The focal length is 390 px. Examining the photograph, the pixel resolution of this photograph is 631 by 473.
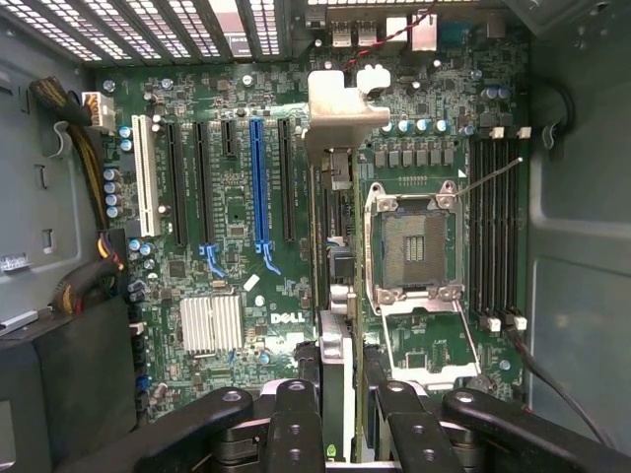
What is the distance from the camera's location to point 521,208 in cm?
30.0

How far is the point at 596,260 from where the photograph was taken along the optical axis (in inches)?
9.30

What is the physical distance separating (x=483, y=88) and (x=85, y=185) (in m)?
0.30

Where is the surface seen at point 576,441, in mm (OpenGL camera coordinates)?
(57, -44, -84)

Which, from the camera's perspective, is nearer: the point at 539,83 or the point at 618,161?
the point at 618,161

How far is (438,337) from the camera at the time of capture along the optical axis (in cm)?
30.9

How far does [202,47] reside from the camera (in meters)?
0.25

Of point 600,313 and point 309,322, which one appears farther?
point 309,322

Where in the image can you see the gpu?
(329, 266)

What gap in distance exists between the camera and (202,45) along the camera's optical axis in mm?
250

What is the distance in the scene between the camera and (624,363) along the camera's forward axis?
21.8cm

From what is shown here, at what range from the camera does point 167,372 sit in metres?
0.30

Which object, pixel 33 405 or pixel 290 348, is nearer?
pixel 33 405

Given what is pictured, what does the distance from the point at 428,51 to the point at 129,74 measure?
21.2cm

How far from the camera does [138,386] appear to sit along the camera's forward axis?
0.29 metres

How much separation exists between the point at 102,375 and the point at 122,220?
4.41 inches

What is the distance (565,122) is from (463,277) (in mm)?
128

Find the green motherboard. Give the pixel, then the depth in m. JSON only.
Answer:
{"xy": [227, 206], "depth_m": 0.291}

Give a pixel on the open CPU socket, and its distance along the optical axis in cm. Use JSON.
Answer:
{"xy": [414, 247], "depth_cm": 29.8}

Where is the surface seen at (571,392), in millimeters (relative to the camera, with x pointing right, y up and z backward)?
(175, -103, -262)
